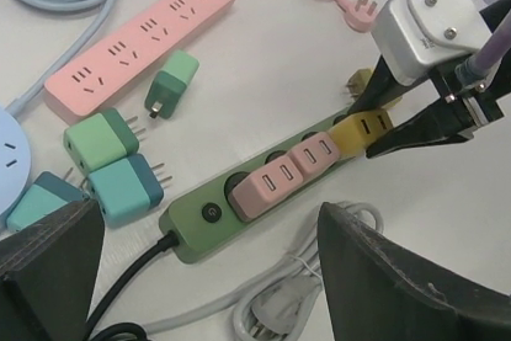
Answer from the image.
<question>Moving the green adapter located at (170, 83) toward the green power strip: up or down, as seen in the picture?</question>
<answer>down</answer>
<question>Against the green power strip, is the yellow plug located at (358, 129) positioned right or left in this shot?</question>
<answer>right</answer>
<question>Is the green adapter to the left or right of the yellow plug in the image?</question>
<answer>left</answer>
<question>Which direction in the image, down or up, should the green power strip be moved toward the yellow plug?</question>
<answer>up</answer>
